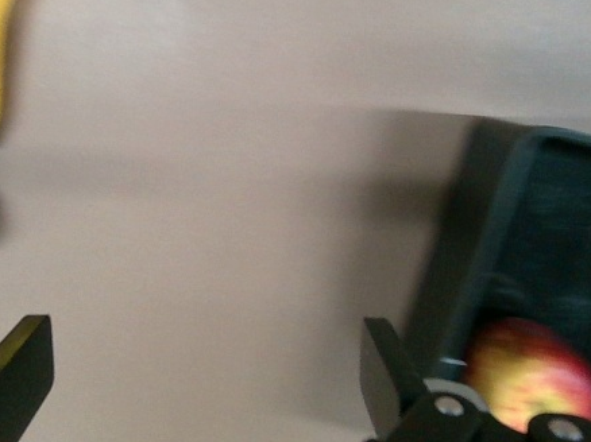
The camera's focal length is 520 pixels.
[request] Is the gripper to the right or left of the box seen at (579, 223) in the image?
[reply] Left
[request] Would the fingertips go beyond being level with the box seen at (579, 223) if the gripper moved 10 cm the way it points?
[reply] No
